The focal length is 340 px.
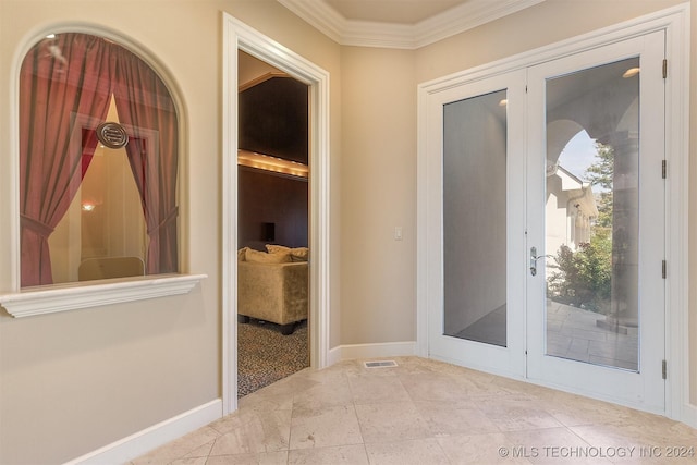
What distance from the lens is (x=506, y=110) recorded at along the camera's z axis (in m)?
2.74

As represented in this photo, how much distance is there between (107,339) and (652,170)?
3288mm

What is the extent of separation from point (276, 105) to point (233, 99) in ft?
11.6

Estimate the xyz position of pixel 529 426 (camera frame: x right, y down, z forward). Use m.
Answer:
(1.09, 1.16, 2.03)

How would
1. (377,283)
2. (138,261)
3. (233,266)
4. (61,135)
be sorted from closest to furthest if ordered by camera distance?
1. (61,135)
2. (138,261)
3. (233,266)
4. (377,283)

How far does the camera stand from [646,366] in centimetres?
218

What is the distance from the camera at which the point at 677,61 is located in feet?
6.75

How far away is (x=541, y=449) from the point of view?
1.81 meters

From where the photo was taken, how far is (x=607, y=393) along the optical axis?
2.31 m

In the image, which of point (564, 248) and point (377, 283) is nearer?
point (564, 248)

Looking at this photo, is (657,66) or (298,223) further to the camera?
(298,223)

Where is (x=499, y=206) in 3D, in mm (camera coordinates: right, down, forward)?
(1251, -217, 2809)

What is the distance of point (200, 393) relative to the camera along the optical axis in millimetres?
2059

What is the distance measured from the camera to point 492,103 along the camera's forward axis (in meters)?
2.83

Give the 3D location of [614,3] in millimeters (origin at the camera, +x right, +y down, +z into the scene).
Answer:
(1783, -1531, 2268)

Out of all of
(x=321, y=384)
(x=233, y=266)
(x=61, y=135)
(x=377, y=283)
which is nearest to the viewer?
(x=61, y=135)

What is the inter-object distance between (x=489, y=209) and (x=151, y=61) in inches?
102

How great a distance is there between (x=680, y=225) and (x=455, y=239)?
1442 millimetres

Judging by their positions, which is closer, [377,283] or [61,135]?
[61,135]

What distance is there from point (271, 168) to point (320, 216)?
530 cm

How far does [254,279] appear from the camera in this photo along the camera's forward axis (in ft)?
13.3

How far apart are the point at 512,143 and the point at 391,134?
1.04 meters

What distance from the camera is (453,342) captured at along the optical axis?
3.02 m
